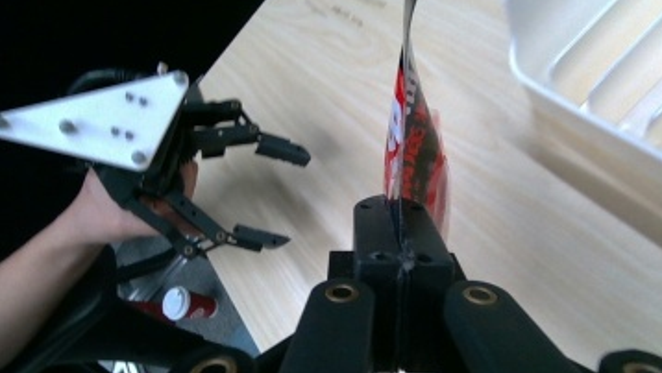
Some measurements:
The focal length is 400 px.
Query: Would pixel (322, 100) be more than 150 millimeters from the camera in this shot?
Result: Yes.
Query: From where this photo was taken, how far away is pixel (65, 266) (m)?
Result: Roughly 0.341 meters from the viewpoint.
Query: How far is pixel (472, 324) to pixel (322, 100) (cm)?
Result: Around 33.3 centimeters, point to point.
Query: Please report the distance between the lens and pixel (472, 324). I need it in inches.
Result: Its depth is about 2.4 inches.
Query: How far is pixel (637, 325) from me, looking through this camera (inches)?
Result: Around 7.9 inches.
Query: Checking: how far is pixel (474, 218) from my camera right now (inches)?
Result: 10.4 inches or so.
